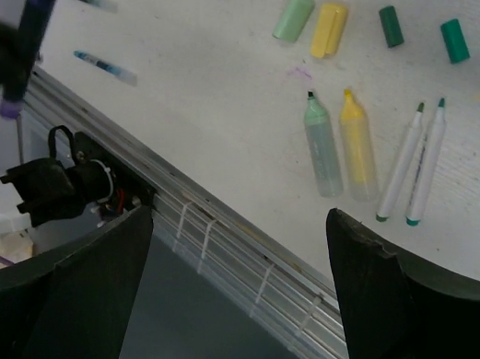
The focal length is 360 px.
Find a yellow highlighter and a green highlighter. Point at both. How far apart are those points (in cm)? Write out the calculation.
Yellow highlighter: at (355, 128), depth ~ 32.1 cm
Green highlighter: at (297, 12), depth ~ 31.9 cm
Gap across the image ~ 11.5 cm
Depth gap = 32.1 - 31.9 = 0.2 cm
Straight-line distance = sqrt(gap across the image**2 + depth gap**2) = sqrt(11.5**2 + 0.2**2) = 11.5 cm
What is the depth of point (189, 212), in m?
0.513
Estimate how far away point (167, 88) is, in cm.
46.4
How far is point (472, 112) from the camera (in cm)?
27.5
